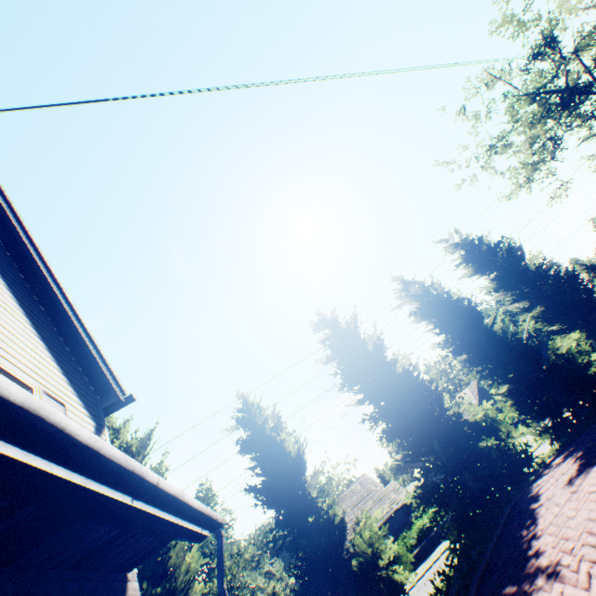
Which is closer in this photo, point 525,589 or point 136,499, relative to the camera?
point 136,499

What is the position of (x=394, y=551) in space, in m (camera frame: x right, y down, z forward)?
(3.04, 8.01, 9.41)

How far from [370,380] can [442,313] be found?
571 cm

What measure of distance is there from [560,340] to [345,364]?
30.3ft

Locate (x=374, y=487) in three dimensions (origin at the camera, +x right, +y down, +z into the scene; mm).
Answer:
(7839, 19336, 30406)

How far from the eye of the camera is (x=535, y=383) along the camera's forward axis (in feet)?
42.0

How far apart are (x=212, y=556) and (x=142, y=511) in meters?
90.6

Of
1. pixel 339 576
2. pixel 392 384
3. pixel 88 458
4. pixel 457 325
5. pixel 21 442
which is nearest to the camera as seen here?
pixel 21 442

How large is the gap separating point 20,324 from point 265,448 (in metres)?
9.03

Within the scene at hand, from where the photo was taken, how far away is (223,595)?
433 centimetres

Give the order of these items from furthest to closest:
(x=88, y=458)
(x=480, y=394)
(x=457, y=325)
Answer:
(x=480, y=394) → (x=457, y=325) → (x=88, y=458)

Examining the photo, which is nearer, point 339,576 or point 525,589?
point 525,589

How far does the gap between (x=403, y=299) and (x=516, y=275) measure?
251 inches

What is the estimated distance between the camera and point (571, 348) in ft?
38.9

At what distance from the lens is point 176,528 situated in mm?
3895

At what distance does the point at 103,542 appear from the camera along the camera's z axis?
140 inches

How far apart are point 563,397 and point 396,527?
21.6 metres

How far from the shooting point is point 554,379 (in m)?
12.0

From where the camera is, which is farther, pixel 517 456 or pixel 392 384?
pixel 392 384

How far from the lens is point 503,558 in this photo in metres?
5.41

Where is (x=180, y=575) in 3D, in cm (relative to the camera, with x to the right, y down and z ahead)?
(-371, 872, 938)

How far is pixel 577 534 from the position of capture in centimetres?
407

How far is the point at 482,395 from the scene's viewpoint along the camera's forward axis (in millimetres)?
65750
